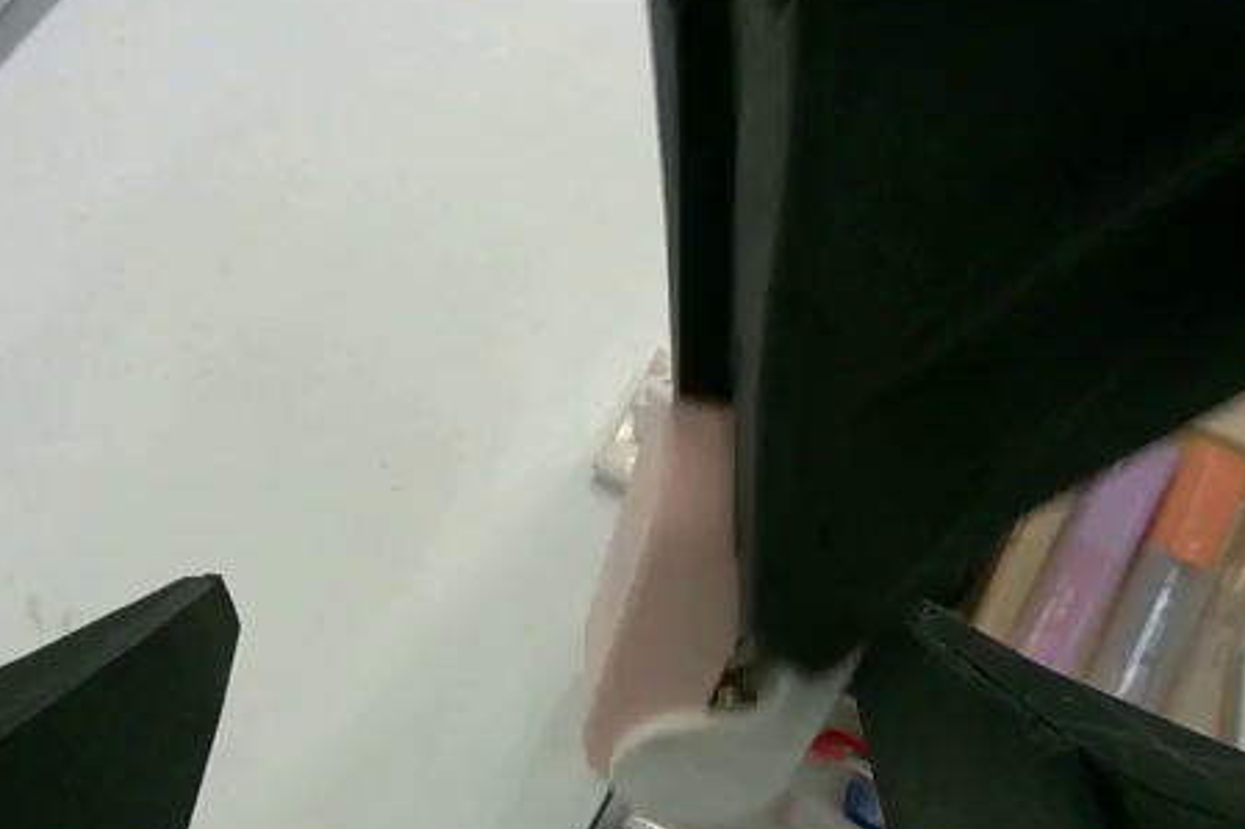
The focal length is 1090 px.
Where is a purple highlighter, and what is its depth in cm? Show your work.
Position in the image: (1082, 578)
Opposite edges: (1064, 534), (1130, 565)
Size in pixels = √((1130 - 1064)² + (565 - 534)²) = 73 px
Real size ≈ 2.4 cm
Depth = focal length × real size / size in pixels = 1090 × 2.4 / 73 = 35.8 cm
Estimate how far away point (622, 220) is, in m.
0.459
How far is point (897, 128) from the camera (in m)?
0.083
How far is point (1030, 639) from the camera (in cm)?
37.7
